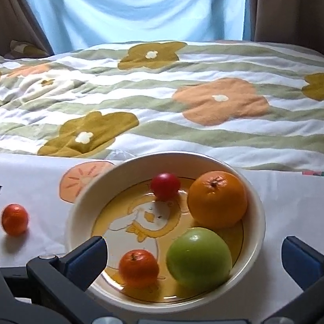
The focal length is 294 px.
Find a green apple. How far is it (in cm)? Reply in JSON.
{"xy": [198, 258], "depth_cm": 23.0}
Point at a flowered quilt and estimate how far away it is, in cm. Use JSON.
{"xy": [188, 106], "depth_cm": 84.0}
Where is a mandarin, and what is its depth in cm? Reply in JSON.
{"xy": [138, 268], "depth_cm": 24.5}
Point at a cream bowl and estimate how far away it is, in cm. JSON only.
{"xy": [81, 214], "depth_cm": 30.0}
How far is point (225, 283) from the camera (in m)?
0.230
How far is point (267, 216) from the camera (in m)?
0.319
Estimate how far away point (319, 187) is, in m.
0.341
